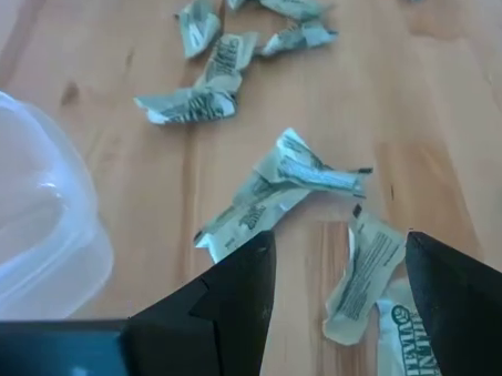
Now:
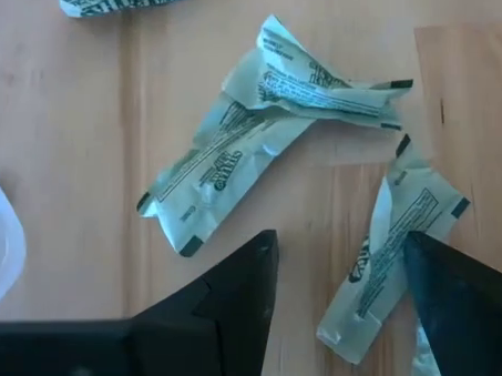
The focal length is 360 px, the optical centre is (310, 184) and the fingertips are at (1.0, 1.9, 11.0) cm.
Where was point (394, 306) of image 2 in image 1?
[368, 312]
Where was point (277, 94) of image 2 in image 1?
[289, 173]
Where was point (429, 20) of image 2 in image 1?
[383, 135]
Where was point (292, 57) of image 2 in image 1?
[300, 151]
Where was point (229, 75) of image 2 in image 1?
[259, 161]
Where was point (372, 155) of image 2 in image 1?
[348, 216]
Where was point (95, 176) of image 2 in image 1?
[162, 221]
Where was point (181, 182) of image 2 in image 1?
[225, 223]
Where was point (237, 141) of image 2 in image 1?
[263, 200]
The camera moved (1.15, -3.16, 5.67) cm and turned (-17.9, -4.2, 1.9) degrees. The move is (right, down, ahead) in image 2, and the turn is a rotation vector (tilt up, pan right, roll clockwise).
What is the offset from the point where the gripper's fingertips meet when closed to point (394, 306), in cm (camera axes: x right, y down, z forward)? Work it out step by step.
In image 1: (368, 312)
Lens distortion: small
Corrected for the turn = (368, 312) rotated by (17.9, 4.2, -1.9) degrees = (394, 193)
Parallax in y = 193 - 306 = -113 px
Pixels from centre = 193 - 184 = 9 px
Depth = (focal length · move down - pixels from centre · move ahead) / parallax = (360 · (-3.16) - 9 · 5.67) / (-113) = (-1137.6 - 51.03) / (-113) = -1188.63 / (-113) = 10.5 cm
Right of the camera = (x - centre x) · depth / focal length = (394 - 310) · 10.5 / 360 = 2.5 cm
Down from the camera = (y - centre y) · depth / focal length = (306 - 184) · 10.5 / 360 = 3.6 cm
Offset = (right, down, depth) - fingertips = (2.5, 3.6, 10.5) - (1.0, 1.9, 11.0) = (1.5, 1.7, -0.5) cm
Between the fingers? maybe
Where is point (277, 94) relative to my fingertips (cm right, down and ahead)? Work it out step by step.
In image 1: (289, 173)
Lens distortion: small
Corrected for the turn = (289, 173) rotated by (17.9, 4.2, -1.9) degrees = (313, 56)
Parallax in y = 56 - 94 = -38 px
Pixels from centre = 56 - 184 = -128 px
Depth = (focal length · move down - pixels from centre · move ahead) / parallax = (360 · (-3.16) - (-128) · 5.67) / (-38) = (-1137.6 - (-725.76)) / (-38) = -411.84 / (-38) = 10.8 cm
Right of the camera = (x - centre x) · depth / focal length = (277 - 310) · 10.8 / 360 = -1.0 cm
Down from the camera = (y - centre y) · depth / focal length = (94 - 184) · 10.8 / 360 = -2.7 cm
Offset = (right, down, depth) - fingertips = (-1.0, -2.7, 10.8) - (1.0, 1.9, 11.0) = (-2.0, -4.6, -0.2) cm
Between the fingers? no
